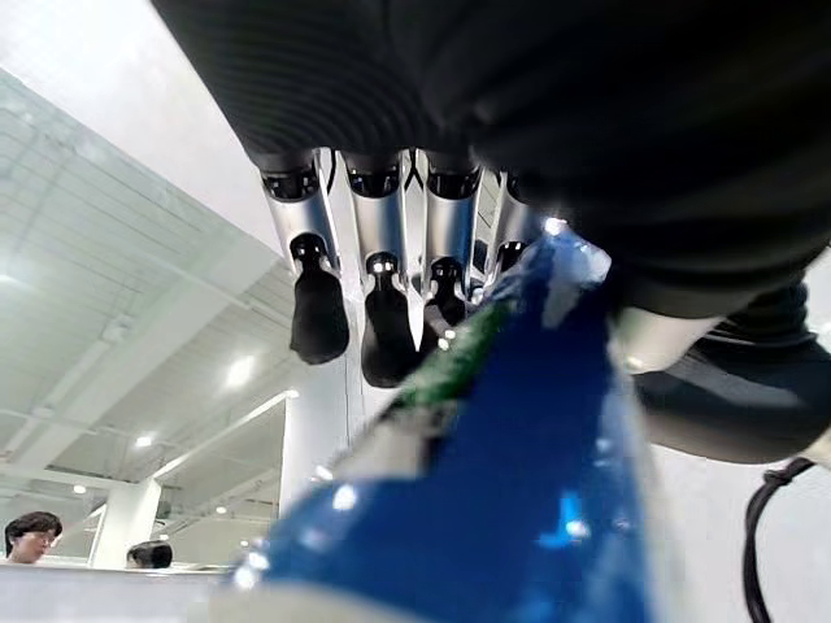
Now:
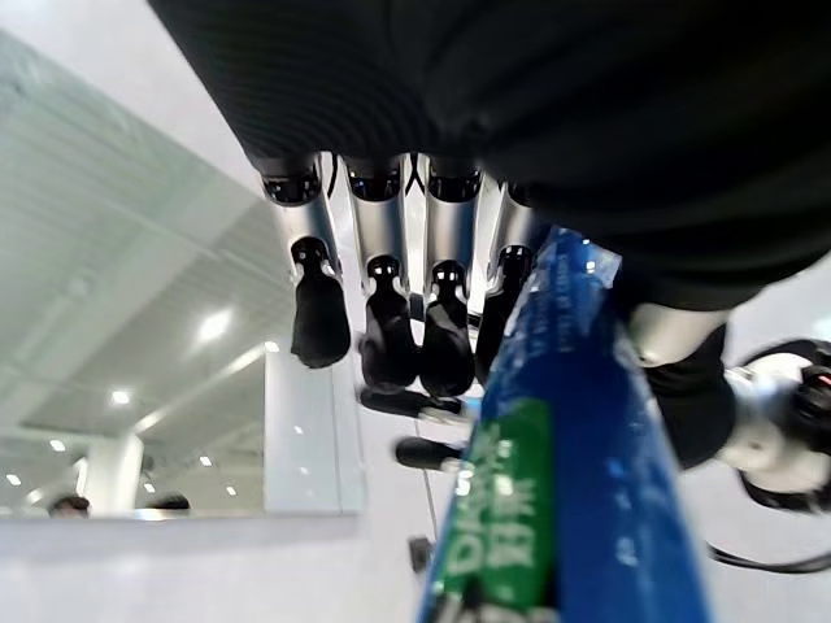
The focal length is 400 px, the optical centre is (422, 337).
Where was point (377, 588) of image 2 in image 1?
out of view
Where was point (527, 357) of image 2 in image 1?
moved
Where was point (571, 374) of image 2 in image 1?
on the gripper
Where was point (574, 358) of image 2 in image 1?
on the gripper
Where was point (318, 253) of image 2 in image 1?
on the gripper
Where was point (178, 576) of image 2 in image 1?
out of view
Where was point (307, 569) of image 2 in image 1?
out of view
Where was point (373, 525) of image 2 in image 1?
hidden
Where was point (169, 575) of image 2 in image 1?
out of view
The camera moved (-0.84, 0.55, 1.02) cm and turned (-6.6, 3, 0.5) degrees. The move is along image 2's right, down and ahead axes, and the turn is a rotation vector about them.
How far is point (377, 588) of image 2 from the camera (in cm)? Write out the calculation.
Match in image 1: out of view, so can't triangulate
Depth by eye ≈ 57.0 cm
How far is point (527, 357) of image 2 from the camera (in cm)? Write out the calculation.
Match in image 1: it moved, so can't triangulate
Depth by eye ≈ 8.4 cm
